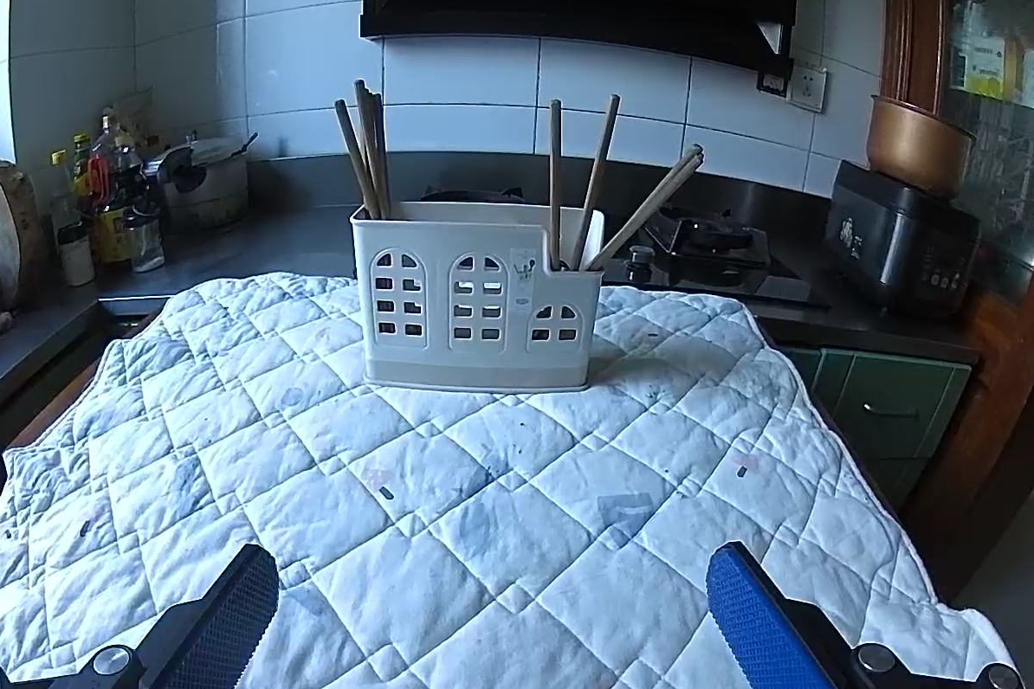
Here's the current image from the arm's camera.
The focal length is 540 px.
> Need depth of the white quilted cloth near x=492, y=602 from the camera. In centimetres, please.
27.3 centimetres
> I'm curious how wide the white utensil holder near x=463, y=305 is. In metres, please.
0.188 metres
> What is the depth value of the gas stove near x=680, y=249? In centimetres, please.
84.9 centimetres
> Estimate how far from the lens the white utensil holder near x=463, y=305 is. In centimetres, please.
40.7 centimetres
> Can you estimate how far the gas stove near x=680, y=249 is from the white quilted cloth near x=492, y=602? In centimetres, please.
75.7 centimetres
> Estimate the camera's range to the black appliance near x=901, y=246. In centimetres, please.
67.7 centimetres
